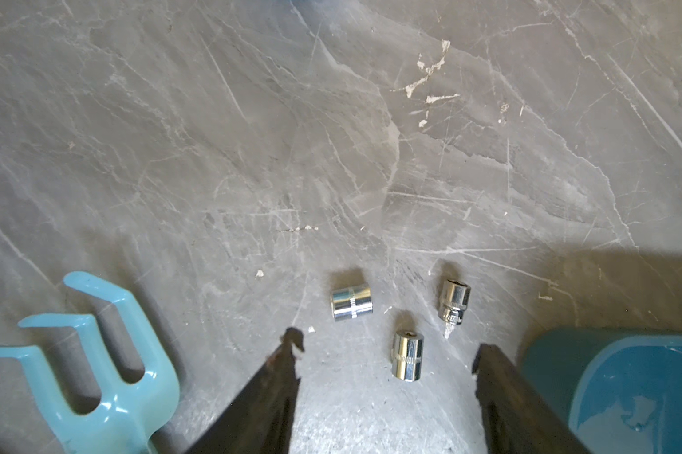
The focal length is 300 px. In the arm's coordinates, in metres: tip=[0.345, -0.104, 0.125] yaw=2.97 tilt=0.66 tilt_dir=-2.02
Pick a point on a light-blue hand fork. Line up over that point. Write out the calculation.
Light-blue hand fork: at (101, 436)
Where the gripper would land: (351, 303)
Offset right in the image ≈ -0.137 m
Offset up in the image ≈ -0.065 m
Image right, in the arm's axes = (cos(yaw), sin(yaw)) = (cos(2.97), sin(2.97)) = (-0.985, 0.171)
Image up, in the arm's axes = (-sin(yaw), cos(yaw)) = (-0.171, -0.985)
Move = offset right · image right + offset up · image up = -0.137 · (-0.985, 0.171) + (-0.065) · (-0.171, -0.985) = (0.146, 0.041) m
Target = tip + move = (0.345, -0.104) + (0.146, 0.041) = (0.491, -0.063) m
Length of the move = √(0.146² + 0.041²) = 0.152 m
Already lined up (within 0.02 m)? 0.152 ≥ 0.02, so no
